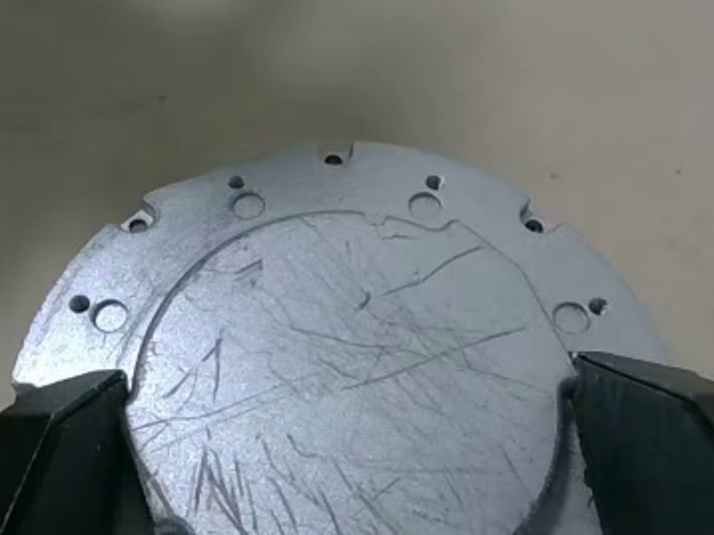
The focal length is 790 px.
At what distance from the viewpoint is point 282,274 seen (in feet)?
0.345

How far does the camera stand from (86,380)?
0.092 meters

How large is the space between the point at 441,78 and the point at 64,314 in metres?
0.111

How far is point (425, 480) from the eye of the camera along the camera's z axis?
0.307ft

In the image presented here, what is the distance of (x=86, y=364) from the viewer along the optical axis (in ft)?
0.321

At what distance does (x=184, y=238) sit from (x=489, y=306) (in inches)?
1.68

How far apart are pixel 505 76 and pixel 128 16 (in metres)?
0.090

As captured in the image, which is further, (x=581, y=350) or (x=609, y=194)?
(x=609, y=194)

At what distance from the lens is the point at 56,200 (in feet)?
0.533

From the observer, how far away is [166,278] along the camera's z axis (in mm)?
105

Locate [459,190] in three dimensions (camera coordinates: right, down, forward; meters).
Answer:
(0.014, -0.011, 0.115)

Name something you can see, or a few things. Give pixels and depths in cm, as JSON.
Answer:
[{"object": "round light-grey lid", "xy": [346, 364], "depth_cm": 10.0}]

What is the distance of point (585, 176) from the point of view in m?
0.174

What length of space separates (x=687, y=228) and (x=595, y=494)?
90 millimetres

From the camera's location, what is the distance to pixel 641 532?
8.6cm

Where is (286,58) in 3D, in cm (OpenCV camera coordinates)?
(-1.7, -4.8, 18.2)
